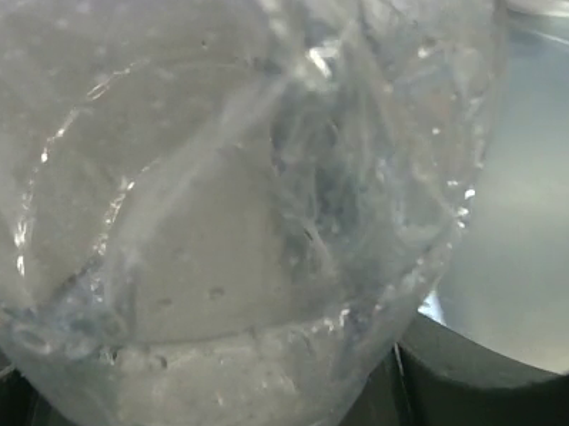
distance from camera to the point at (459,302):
47.9 centimeters.
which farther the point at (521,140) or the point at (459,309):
The point at (521,140).
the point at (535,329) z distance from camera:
47.6 centimeters.
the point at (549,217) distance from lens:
55.5 centimeters.
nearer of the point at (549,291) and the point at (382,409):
The point at (382,409).
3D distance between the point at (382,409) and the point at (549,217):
52.1 centimeters.
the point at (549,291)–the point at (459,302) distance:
8.7 centimeters.
